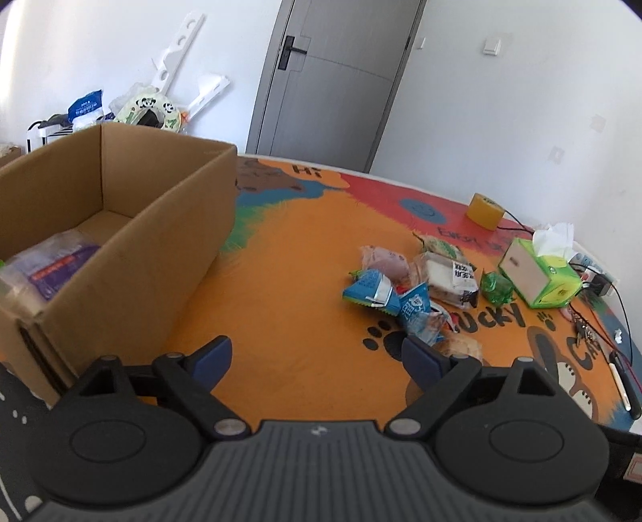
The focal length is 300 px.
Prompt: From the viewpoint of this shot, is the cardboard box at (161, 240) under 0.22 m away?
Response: Yes

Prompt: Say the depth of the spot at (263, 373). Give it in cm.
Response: 18.2

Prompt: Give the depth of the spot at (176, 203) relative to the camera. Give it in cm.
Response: 13.8

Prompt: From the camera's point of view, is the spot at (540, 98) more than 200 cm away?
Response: No

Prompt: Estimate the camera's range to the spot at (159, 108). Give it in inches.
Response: 47.9

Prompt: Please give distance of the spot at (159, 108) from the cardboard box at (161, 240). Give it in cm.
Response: 154.4

